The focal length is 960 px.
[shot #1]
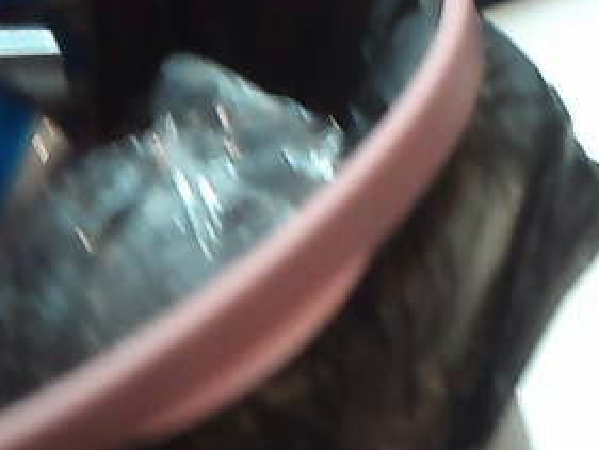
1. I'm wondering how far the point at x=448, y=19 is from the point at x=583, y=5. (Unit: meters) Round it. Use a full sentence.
The actual distance between the point at x=583, y=5 and the point at x=448, y=19 is close to 0.59 m.
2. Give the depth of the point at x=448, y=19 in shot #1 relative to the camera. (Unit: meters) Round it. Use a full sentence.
The estimated depth of the point at x=448, y=19 in shot #1 from the camera is 0.22 m.
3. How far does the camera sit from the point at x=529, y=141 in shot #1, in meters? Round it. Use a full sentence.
From the lens, the point at x=529, y=141 in shot #1 is about 0.21 m away.
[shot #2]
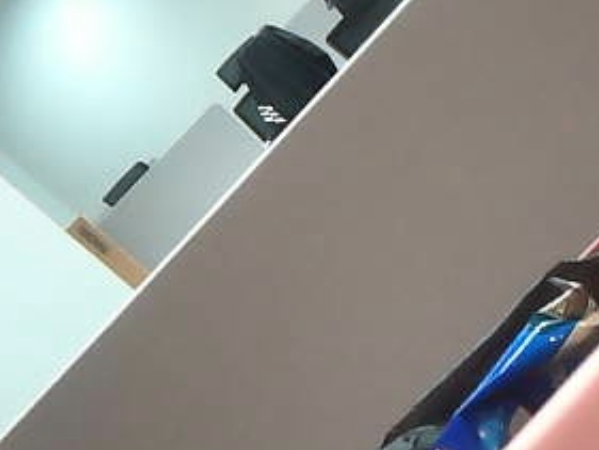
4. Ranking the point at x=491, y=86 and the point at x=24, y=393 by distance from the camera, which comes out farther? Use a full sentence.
Checking the point at x=491, y=86 against the point at x=24, y=393, the farther from the camera turns out to be the point at x=24, y=393.
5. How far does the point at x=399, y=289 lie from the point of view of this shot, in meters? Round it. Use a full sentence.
From the look of it, the point at x=399, y=289 is 0.65 m from the camera.
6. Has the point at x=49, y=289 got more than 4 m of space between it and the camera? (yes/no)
no
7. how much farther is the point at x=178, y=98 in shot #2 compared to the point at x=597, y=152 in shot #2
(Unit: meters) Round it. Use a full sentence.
The offset in depth of the point at x=178, y=98 in shot #2 relative to the point at x=597, y=152 in shot #2 is 4.95 m.
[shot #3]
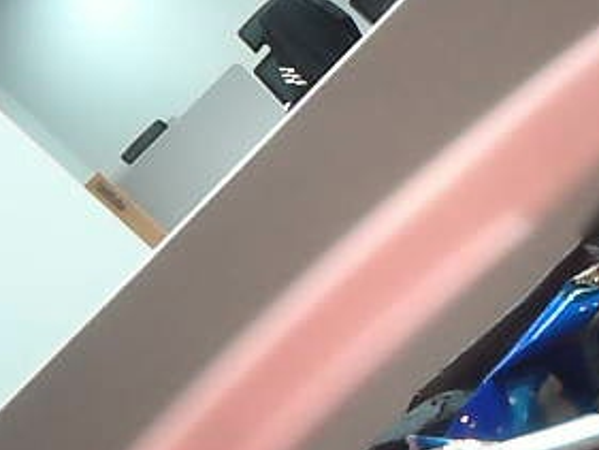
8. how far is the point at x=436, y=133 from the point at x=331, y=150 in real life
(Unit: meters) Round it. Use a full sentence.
The distance of the point at x=331, y=150 from the point at x=436, y=133 is about 0.07 m.
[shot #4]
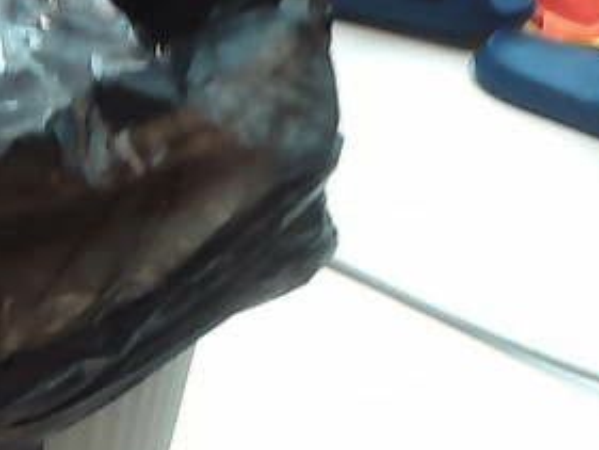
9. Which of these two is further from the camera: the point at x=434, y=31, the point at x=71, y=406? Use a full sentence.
Comparing how far the point at x=434, y=31 and the point at x=71, y=406 are from the camera, the farther is the point at x=434, y=31.
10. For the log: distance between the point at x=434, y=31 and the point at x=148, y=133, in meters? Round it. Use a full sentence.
The point at x=148, y=133 lies at a distance from the point at x=434, y=31 of about 0.67 m.
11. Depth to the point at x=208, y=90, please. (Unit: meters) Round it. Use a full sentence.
The depth at the point at x=208, y=90 is 0.21 m.
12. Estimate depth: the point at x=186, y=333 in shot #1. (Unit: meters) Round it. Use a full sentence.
The distance between the lens and the point at x=186, y=333 in shot #1 is 0.16 m.
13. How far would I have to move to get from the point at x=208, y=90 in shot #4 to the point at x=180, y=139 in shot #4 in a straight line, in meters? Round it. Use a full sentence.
The distance separating the point at x=208, y=90 in shot #4 and the point at x=180, y=139 in shot #4 is roughly 0.02 m.
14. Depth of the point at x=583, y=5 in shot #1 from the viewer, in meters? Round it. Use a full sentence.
The image puts the point at x=583, y=5 in shot #1 at a depth of 0.76 m.
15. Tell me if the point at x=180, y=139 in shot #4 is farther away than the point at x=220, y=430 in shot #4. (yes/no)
no
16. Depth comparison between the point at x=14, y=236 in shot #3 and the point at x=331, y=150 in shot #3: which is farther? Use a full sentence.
Of the point at x=14, y=236 in shot #3 and the point at x=331, y=150 in shot #3, the one farther from the camera is the point at x=14, y=236 in shot #3.
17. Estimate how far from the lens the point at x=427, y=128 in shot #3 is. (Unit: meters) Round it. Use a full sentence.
The point at x=427, y=128 in shot #3 appears at a camera distance of 0.64 m.
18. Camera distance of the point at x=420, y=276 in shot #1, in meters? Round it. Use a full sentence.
Looking through the camera, the point at x=420, y=276 in shot #1 is about 0.19 m away.
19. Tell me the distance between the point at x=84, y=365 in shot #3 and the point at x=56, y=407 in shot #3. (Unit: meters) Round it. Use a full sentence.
distance from the point at x=84, y=365 in shot #3 to the point at x=56, y=407 in shot #3 is roughly 0.03 m
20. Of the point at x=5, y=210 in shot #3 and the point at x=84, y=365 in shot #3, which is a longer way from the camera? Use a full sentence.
For the point at x=5, y=210 in shot #3 versus the point at x=84, y=365 in shot #3, the deeper object is the point at x=5, y=210 in shot #3.
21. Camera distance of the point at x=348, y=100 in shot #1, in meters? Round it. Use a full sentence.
Seen from the camera, the point at x=348, y=100 in shot #1 lies at a depth of 0.31 m.
